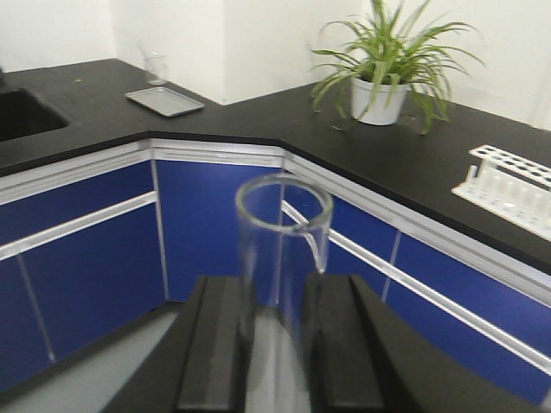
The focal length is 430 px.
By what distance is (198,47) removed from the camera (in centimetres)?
132.9

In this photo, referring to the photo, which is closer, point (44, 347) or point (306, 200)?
point (306, 200)

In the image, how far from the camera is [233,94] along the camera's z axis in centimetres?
136.7

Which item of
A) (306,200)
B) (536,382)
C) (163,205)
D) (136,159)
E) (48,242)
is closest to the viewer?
(306,200)

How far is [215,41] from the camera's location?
4.146 feet

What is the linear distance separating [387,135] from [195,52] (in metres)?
0.654

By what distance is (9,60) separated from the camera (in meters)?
1.484

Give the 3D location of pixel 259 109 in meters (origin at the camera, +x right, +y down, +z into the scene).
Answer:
(-0.052, -0.308, 1.344)

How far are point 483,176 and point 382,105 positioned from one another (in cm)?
41.1

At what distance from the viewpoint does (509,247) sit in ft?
2.655

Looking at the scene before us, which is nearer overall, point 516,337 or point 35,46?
point 516,337

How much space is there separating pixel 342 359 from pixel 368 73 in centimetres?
121.8

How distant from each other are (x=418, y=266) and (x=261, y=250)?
0.968m

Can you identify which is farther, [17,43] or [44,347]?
[17,43]

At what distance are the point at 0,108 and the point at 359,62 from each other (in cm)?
108.1

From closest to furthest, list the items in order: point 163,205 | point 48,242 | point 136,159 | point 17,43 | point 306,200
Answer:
1. point 306,200
2. point 48,242
3. point 136,159
4. point 163,205
5. point 17,43

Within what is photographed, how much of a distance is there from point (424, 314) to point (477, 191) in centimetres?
31.8

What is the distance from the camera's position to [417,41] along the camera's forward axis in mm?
1201

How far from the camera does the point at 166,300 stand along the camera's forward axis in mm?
1538

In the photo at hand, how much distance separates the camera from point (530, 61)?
4.239 feet

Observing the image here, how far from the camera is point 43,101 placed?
4.204 feet

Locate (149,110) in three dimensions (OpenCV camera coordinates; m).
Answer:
(-0.377, -0.288, 1.274)

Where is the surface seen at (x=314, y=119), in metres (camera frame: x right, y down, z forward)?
(0.118, -0.263, 1.288)
